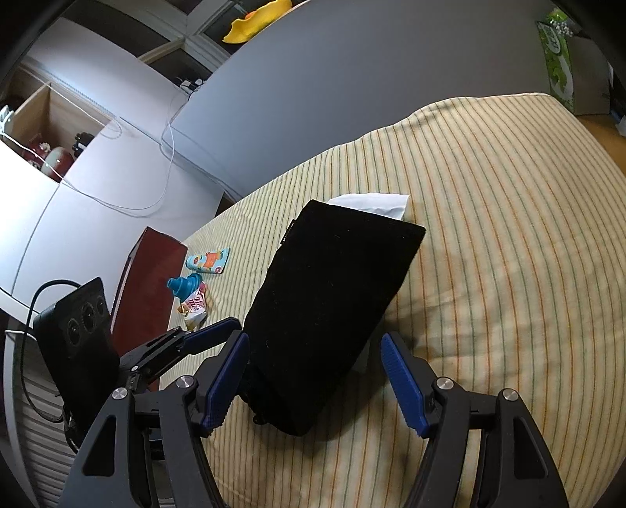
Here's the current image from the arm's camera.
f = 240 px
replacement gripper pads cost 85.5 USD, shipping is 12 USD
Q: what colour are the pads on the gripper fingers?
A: The finger pads are blue.
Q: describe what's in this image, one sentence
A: A gripper with two fingers is over a striped cloth surface with a flat dark item on it, with a few small items, an open drawer and white cabinet fronts off to the left.
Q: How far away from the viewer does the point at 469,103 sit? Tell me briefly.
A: The point at 469,103 appears at a camera distance of 163mm.
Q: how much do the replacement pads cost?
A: 85.5 USD
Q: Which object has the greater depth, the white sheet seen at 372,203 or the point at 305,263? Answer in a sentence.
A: Between the white sheet seen at 372,203 and the point at 305,263, the object deeper in the scene is the white sheet seen at 372,203.
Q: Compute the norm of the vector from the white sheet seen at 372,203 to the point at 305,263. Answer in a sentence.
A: As the crow flies, the white sheet seen at 372,203 to the point at 305,263 is 72mm.
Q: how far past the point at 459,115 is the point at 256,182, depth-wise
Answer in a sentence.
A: The distance from the camera to the point at 256,182 exceeds that to the point at 459,115 by 596mm.
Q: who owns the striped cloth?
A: Can't tell from the photo who owns the striped cloth.
